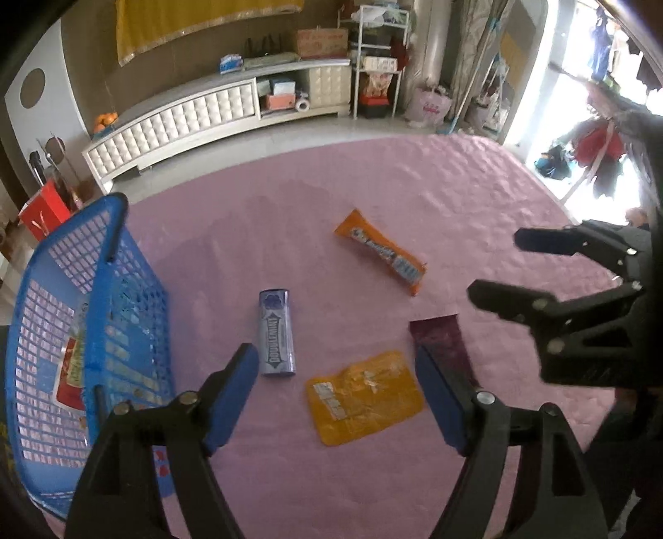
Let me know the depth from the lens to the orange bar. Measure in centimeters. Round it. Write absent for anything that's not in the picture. 25 cm
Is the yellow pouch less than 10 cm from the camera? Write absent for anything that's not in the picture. No
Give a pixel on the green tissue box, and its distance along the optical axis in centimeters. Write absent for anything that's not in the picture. absent
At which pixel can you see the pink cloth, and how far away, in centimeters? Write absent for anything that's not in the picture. (414, 178), 36 cm
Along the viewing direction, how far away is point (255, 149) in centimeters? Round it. 121 cm
